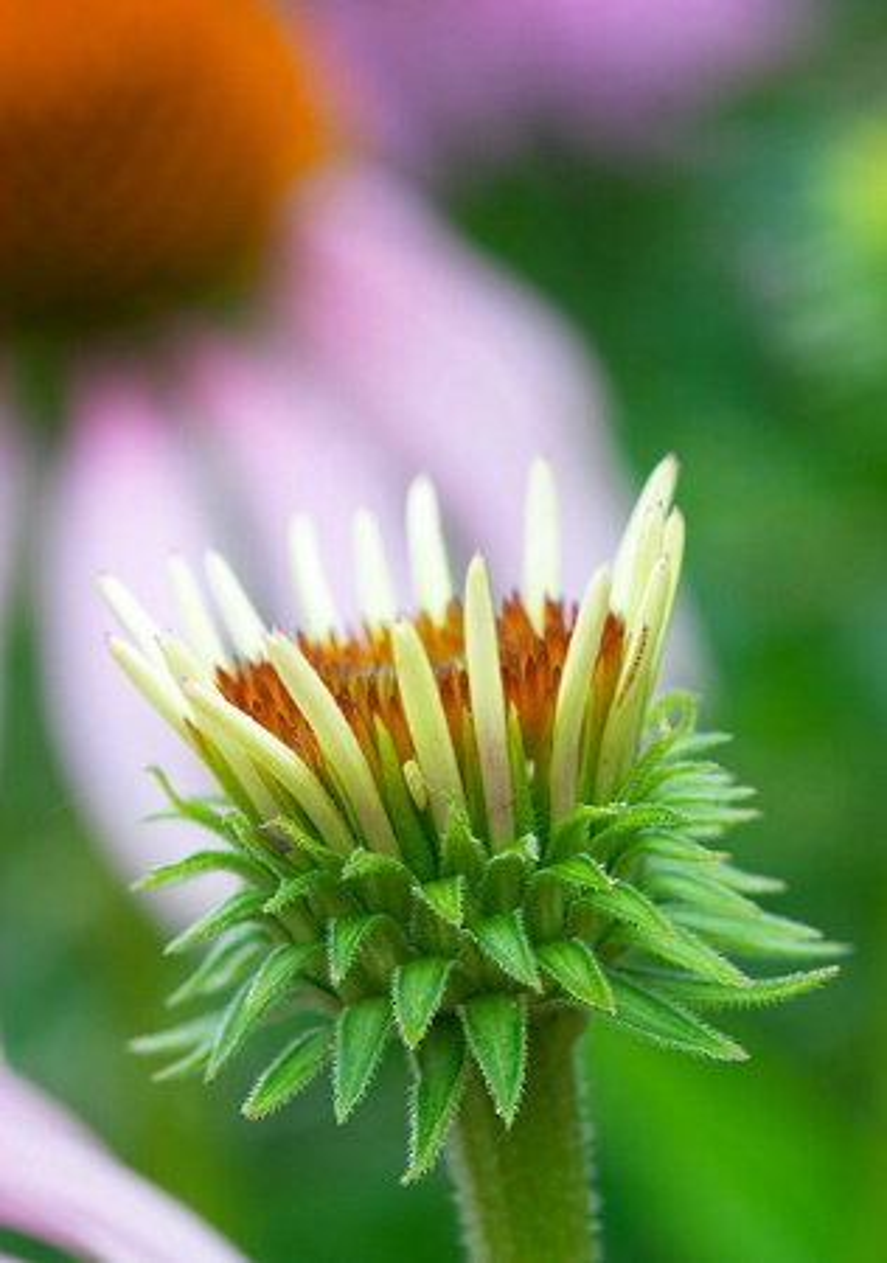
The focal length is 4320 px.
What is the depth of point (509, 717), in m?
0.204
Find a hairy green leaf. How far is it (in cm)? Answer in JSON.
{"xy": [745, 994], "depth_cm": 20.0}
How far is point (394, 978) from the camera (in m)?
0.202
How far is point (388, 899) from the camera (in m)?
0.205
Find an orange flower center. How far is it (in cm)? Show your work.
Position in the image: (447, 658)
Endpoints: (231, 703), (621, 658)
Size in pixels = sqrt((621 - 231)**2 + (703 - 658)**2) = 393 px
Physical size ~ 1.9 cm
Depth = focal length * physical size / size in pixels = 4320 * 1.9 / 393 = 20.9 cm
